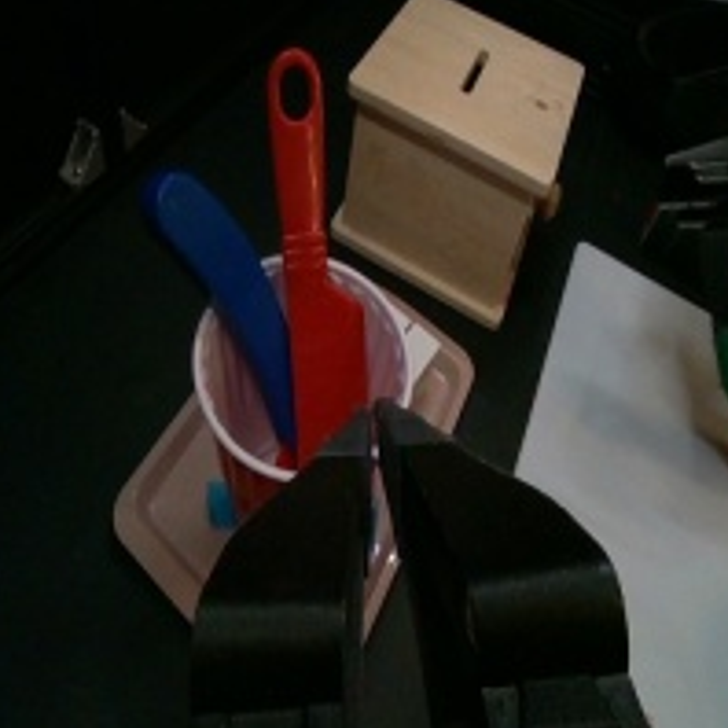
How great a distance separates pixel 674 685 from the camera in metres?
0.329

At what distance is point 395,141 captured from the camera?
0.409 m

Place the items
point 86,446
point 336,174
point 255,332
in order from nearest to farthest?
1. point 255,332
2. point 86,446
3. point 336,174

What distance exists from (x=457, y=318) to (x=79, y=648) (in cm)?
30.4

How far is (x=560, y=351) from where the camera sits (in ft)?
1.485

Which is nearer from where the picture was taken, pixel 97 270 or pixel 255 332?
pixel 255 332

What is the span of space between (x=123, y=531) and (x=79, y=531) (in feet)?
0.094

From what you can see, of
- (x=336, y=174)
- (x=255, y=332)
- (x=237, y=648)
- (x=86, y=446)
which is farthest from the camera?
(x=336, y=174)

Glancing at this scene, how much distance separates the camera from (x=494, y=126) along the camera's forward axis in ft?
1.296

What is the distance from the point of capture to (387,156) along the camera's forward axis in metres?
0.418

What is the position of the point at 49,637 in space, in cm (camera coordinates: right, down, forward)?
(-16.1, 10.5, 29.6)

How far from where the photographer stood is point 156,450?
0.345 metres

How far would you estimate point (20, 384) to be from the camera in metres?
0.364

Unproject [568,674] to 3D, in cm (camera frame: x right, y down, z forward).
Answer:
(2.5, 2.9, 7.1)

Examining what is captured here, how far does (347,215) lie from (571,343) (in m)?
0.196

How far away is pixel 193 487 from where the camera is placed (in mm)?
344

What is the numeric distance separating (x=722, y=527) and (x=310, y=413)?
29.5cm

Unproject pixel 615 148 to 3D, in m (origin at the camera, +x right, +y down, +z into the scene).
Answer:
(0.277, -0.178, 0.625)

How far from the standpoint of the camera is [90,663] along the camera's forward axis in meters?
0.294

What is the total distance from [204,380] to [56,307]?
21.0cm

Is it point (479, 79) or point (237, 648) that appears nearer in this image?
point (237, 648)

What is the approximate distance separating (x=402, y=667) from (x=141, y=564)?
0.482ft
